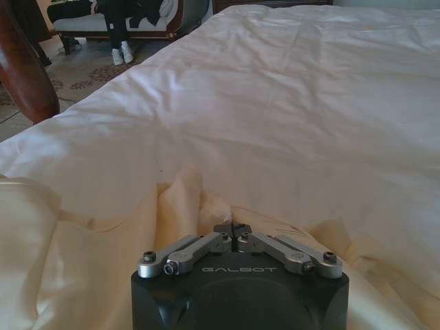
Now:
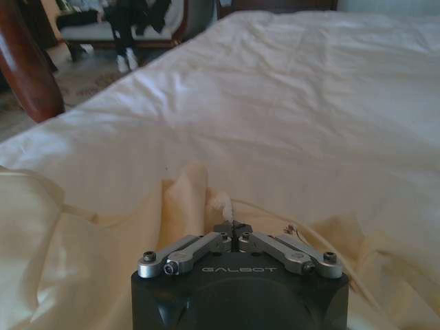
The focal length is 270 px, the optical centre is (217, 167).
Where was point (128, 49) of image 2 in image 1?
[123, 42]
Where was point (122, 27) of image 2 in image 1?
[116, 21]
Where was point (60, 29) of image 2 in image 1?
[53, 22]
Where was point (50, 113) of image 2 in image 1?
[45, 111]
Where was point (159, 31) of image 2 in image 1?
[154, 24]
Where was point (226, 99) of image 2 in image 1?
[221, 99]
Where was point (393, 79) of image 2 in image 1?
[386, 78]
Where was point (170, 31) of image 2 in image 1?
[165, 22]
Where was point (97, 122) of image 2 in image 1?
[92, 122]
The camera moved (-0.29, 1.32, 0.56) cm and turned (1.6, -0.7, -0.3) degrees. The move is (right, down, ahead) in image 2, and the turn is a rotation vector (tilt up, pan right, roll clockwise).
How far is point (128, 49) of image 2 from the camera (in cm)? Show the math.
Match in image 1: (123, 42)
Lens distortion: small
With the camera's turn undone = (123, 42) rotated by (-1.6, 0.7, 0.3) degrees = (128, 51)
Parallax in y = 51 - 49 = 2 px, too small to triangulate
Estimated depth: about 291.5 cm
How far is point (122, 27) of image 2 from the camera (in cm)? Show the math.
Match in image 1: (116, 21)
Lens distortion: small
With the camera's turn undone = (116, 21) rotated by (-1.6, 0.7, 0.3) degrees = (122, 31)
Parallax in y = 31 - 27 = 4 px, too small to triangulate
Estimated depth: about 280.6 cm
